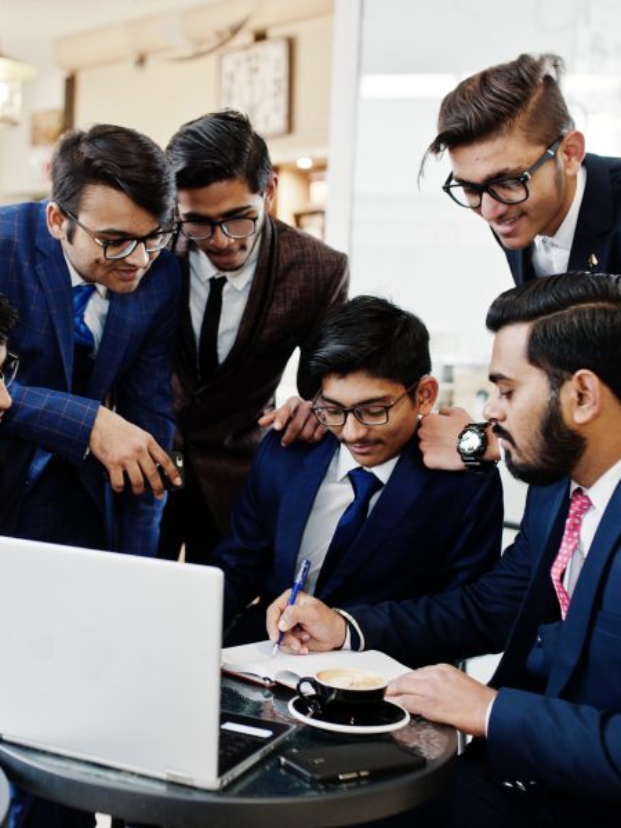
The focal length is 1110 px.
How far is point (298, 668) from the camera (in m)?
1.590
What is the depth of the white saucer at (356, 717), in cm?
133.0
